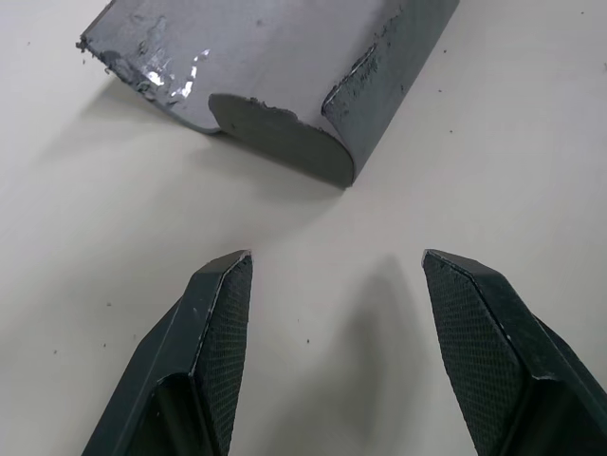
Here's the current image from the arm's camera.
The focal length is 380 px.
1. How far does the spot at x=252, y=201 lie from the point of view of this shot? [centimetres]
roughly 14.0 centimetres
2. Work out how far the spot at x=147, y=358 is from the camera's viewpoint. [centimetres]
roughly 6.2 centimetres
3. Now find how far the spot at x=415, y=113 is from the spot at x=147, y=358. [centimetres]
roughly 12.3 centimetres
